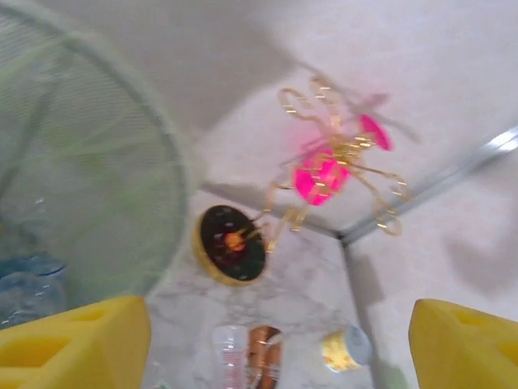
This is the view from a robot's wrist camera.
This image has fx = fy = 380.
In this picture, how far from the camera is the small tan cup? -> 682 mm
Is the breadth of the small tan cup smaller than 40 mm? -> no
